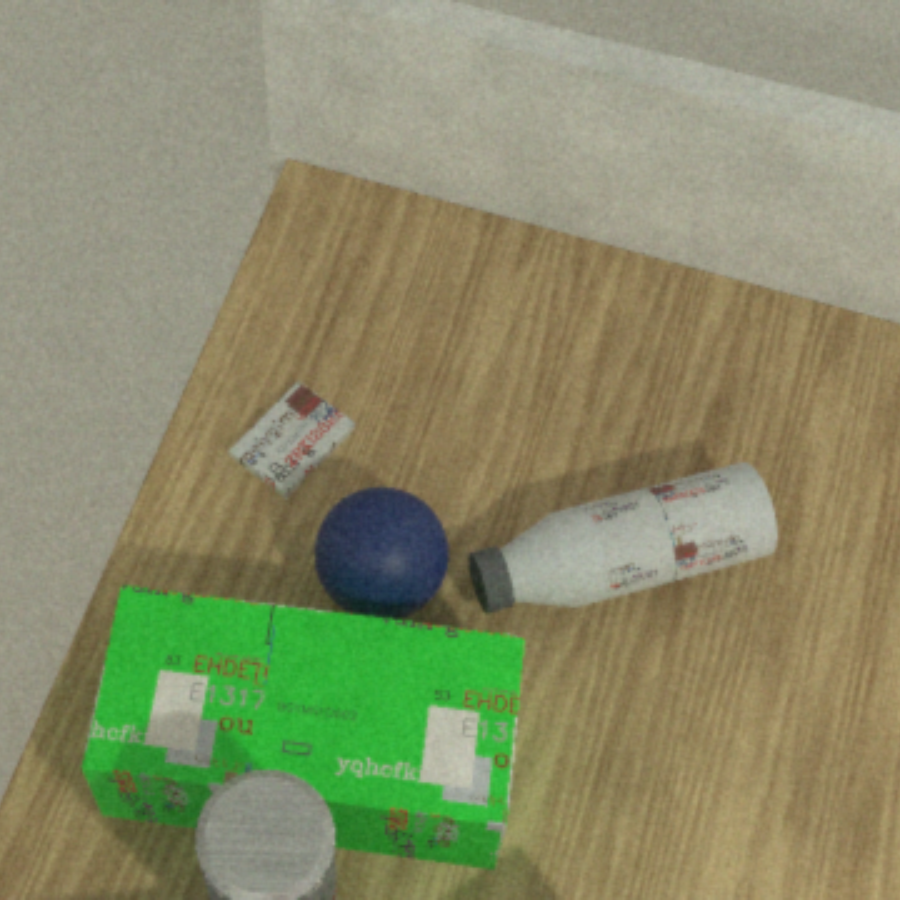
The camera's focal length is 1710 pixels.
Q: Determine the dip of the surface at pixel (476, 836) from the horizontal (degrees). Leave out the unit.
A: 90
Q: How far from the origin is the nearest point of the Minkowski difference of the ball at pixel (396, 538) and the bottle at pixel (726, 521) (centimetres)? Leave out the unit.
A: 1
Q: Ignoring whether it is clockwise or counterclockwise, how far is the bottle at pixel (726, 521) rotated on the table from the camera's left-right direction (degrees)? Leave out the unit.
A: 18
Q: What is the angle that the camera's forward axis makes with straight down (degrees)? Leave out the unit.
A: 29
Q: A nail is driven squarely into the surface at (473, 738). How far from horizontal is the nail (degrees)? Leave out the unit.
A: 90
